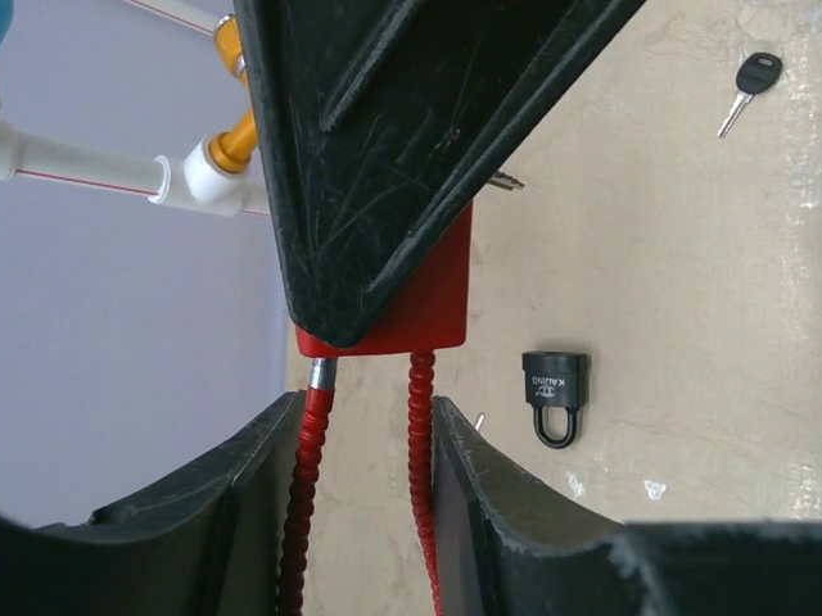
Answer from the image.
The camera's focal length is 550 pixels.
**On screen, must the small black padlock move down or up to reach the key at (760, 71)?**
up

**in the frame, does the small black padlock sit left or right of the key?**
left

